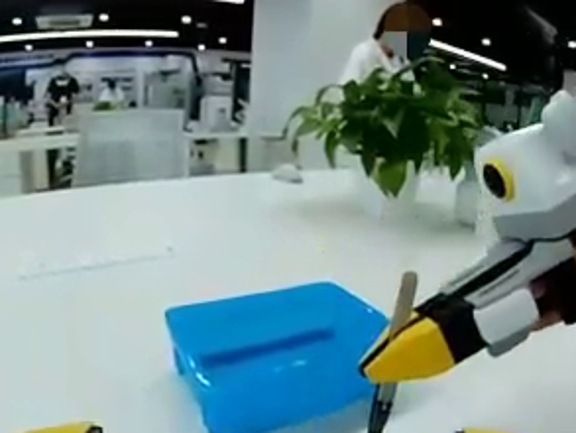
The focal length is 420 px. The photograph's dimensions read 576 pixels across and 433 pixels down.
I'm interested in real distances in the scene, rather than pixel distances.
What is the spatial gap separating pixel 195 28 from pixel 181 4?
36.0cm

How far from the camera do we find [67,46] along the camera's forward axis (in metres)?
4.276

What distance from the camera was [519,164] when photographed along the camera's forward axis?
209mm

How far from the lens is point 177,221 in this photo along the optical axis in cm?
76.8

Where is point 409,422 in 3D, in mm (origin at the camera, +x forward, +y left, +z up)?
(282, -94, -157)

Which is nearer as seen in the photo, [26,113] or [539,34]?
[539,34]

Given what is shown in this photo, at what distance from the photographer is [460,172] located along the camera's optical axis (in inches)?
32.13

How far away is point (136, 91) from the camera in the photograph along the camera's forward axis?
183.32 inches

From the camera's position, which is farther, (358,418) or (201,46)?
(201,46)

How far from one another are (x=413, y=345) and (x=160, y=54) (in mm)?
5171

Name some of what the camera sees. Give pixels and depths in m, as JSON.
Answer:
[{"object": "tweezers", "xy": [378, 420], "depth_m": 0.220}]

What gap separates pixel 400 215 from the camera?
2.897 feet

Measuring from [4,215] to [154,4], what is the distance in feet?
15.067

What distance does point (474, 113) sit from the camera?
78.9 centimetres

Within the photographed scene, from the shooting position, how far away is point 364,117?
76.4 cm

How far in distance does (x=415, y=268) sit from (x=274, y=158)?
2688 millimetres

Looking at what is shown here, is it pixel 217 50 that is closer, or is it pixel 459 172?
pixel 459 172

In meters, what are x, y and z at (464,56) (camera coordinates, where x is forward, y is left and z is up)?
(4.424, -2.130, 1.939)
